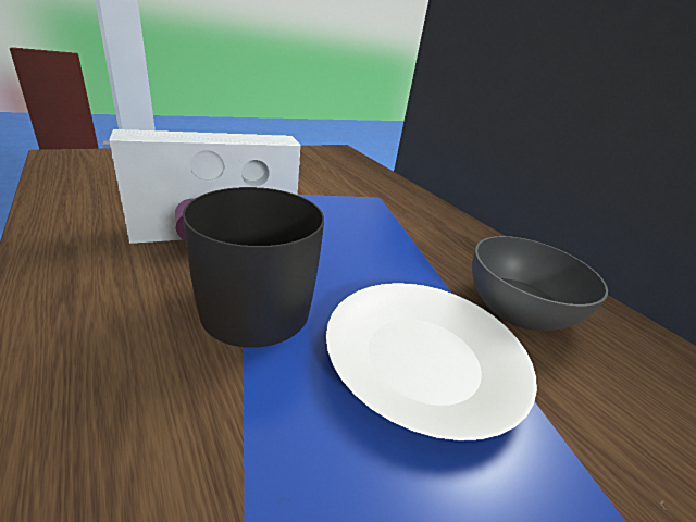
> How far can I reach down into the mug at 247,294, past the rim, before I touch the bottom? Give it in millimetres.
84
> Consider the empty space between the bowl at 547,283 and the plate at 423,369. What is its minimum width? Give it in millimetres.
11
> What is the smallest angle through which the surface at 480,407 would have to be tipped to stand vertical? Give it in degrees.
65
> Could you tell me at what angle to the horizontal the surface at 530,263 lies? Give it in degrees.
67
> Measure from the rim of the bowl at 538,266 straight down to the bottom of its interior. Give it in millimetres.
42
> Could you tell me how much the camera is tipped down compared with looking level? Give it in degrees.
31
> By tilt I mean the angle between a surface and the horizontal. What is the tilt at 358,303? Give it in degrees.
23
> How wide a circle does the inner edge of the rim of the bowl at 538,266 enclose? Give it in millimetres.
112
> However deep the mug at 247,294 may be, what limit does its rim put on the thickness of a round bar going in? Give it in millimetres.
96
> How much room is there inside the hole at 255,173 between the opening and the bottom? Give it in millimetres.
17
